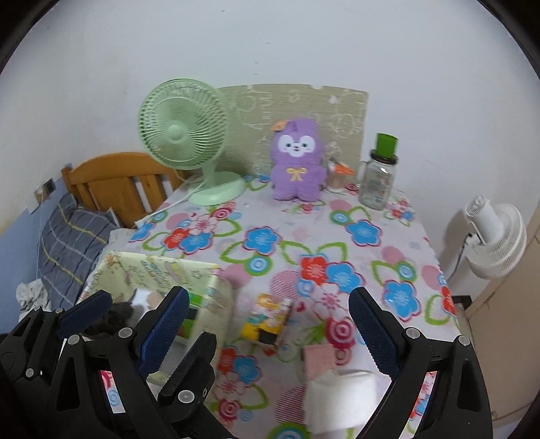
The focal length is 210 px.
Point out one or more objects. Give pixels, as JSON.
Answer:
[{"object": "beige panel", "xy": [506, 304]}]

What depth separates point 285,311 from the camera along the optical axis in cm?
27.4

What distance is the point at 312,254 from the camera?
0.388 meters

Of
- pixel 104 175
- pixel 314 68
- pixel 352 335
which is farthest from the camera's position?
pixel 104 175

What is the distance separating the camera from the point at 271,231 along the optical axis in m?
0.442

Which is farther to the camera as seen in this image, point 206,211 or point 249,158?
point 249,158

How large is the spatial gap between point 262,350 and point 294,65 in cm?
63.3

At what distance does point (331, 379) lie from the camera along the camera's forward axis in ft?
0.672

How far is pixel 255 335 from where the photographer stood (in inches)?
9.77

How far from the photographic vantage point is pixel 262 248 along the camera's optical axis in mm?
406

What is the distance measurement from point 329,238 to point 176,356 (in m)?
0.357

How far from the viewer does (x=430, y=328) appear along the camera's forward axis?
9.37 inches

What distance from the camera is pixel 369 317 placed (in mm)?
84

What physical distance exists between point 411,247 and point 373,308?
0.399 m

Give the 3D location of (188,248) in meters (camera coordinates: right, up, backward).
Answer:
(-0.167, -0.035, -0.413)

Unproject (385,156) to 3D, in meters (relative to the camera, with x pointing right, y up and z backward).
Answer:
(0.275, 0.175, -0.408)

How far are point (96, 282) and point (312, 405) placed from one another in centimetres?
34.2

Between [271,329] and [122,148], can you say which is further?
[122,148]
